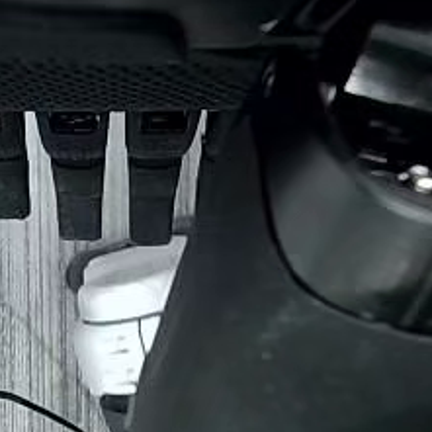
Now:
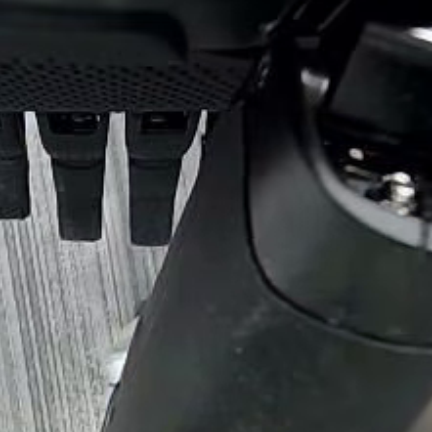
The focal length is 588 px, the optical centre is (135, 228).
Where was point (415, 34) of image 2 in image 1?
moved
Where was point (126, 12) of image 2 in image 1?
on the gripper
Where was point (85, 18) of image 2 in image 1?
on the gripper
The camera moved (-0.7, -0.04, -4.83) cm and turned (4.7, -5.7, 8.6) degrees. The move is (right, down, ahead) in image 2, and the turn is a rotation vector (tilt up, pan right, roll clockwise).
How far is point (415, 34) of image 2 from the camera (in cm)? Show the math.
Same point in image 1: it moved, so can't triangulate
Depth by eye: about 6.3 cm
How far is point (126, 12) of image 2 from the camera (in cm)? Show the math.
Same point in image 1: it moves with the camera, so can't triangulate
Depth by eye: about 6.0 cm
